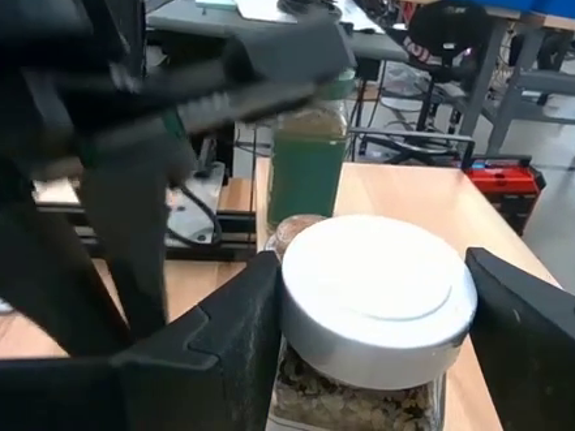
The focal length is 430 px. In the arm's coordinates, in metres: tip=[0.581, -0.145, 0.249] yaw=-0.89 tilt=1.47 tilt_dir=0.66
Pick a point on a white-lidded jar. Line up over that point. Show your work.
White-lidded jar: pixel (376, 304)
Going straight down, the gripper lands at: (377, 269)
Gap right in the image: about -0.003 m
Gap up in the image: about -0.023 m
Image right, in the arm's axes = (cos(yaw), sin(yaw)) = (cos(-0.89), sin(-0.89)) = (0.629, -0.777)
Image up, in the arm's axes = (-sin(yaw), cos(yaw)) = (0.777, 0.629)
Move = gap right * image right + gap up * image up = -0.003 * (0.629, -0.777) + (-0.023) * (0.777, 0.629) = (-0.020, -0.012) m
Goal = tip + move = (0.581, -0.145) + (-0.020, -0.012) = (0.561, -0.157) m
Distance to move = sqrt((-0.020)^2 + (-0.012)^2) = 0.023 m
Lined up before the move (within 0.02 m)? 0.023 >= 0.02, so no
